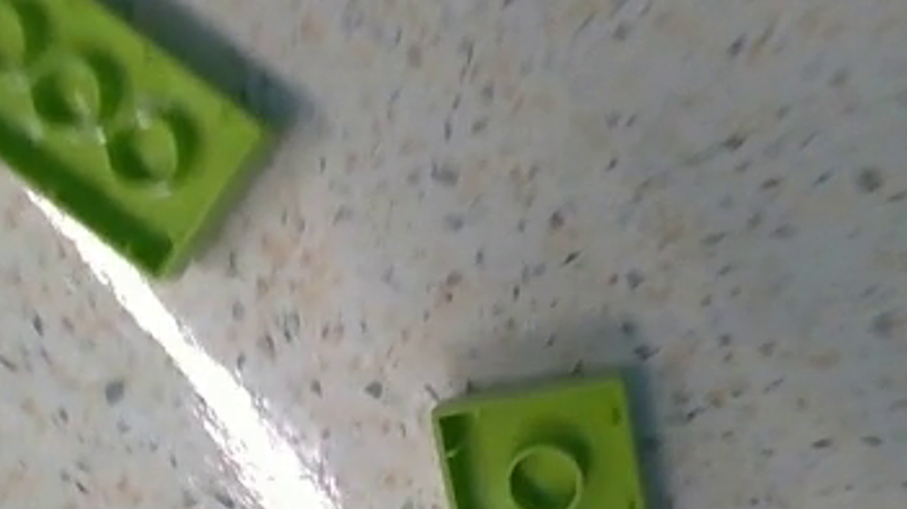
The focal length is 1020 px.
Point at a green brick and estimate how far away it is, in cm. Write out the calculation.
Position in the image: (107, 125)
Edges: (12, 165), (120, 20)
Span in the image = sqrt((120 - 12)^2 + (165 - 20)^2) = 181 px
True span: about 3.0 cm
Depth = focal length * true span / span in the image = 1020 * 3.0 / 181 = 16.9 cm
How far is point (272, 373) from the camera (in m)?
0.181
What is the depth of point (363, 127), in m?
0.174
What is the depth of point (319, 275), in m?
0.178
